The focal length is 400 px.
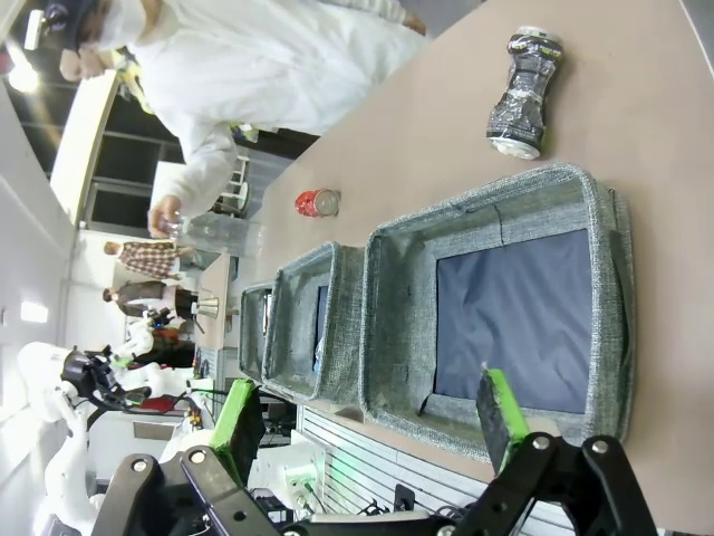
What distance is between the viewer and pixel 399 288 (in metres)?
0.498

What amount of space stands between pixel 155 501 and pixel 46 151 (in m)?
6.056

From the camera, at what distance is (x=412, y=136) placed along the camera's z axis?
57.1cm

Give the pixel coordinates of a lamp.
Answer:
(20, 76)

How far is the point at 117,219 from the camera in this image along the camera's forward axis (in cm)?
496.8

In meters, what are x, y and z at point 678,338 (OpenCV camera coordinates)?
(0.243, 0.048, 0.234)

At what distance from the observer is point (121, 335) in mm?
4942

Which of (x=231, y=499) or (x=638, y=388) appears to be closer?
(x=231, y=499)

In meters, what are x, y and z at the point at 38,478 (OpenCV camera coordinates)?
(-3.506, 2.223, 3.015)

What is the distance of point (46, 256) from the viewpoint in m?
3.583

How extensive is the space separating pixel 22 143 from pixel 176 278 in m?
2.592

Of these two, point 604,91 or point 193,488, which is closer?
point 193,488

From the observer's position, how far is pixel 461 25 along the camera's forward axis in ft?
1.601

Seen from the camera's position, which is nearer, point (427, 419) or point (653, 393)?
point (653, 393)

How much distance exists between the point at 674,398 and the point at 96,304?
599.6 centimetres

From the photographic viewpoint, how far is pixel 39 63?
3.307m

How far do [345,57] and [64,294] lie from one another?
5.429 meters

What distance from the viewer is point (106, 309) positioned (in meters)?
4.868
